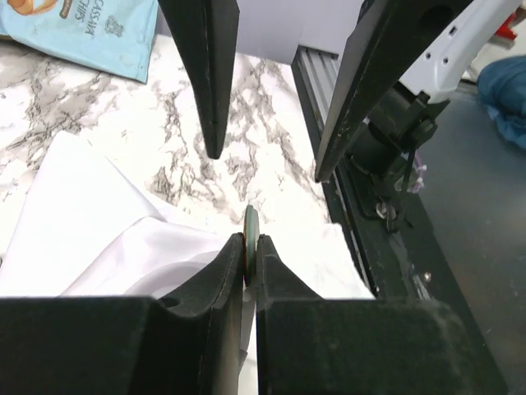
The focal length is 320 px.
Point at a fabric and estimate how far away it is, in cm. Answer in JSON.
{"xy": [501, 82], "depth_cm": 69.8}
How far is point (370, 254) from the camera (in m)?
0.39
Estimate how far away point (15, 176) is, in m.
0.31
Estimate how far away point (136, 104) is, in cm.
42.4
